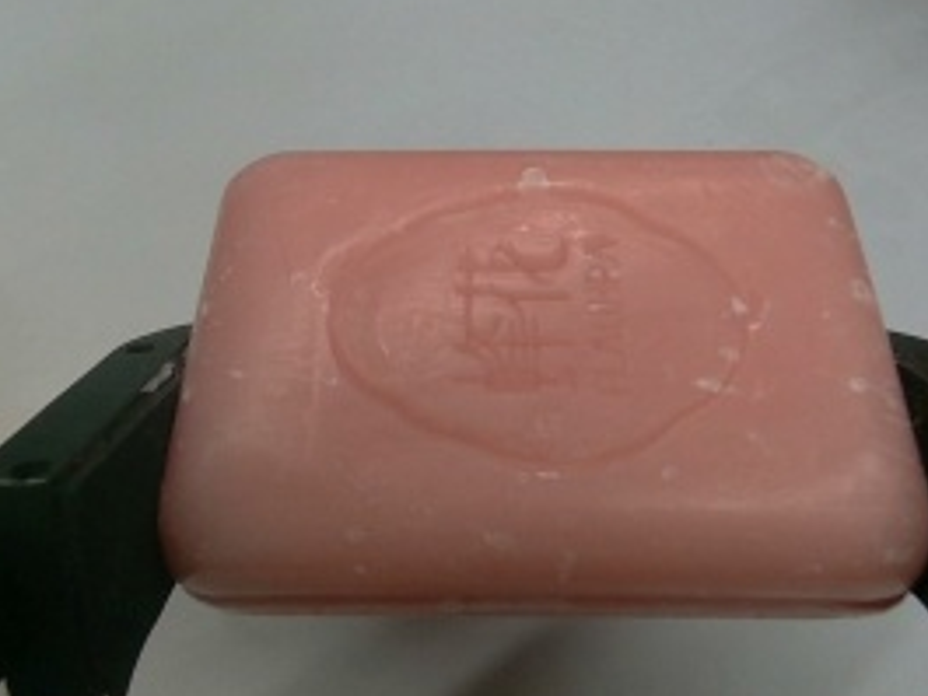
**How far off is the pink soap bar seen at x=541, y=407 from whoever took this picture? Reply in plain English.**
The camera sees the pink soap bar seen at x=541, y=407 at a depth of 7 centimetres.

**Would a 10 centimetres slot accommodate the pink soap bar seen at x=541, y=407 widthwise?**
yes

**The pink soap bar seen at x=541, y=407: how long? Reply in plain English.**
At its longest, the pink soap bar seen at x=541, y=407 measures roughly 7 centimetres.

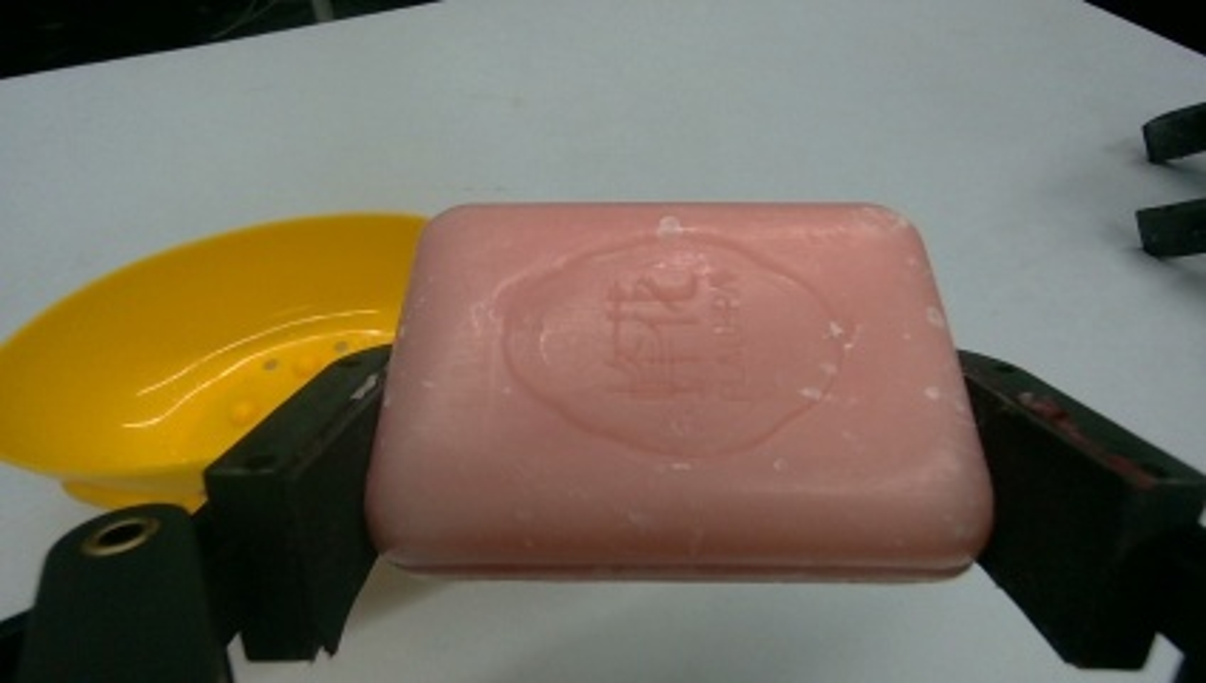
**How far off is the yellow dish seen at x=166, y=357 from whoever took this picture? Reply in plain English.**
The camera sees the yellow dish seen at x=166, y=357 at a depth of 17 centimetres.

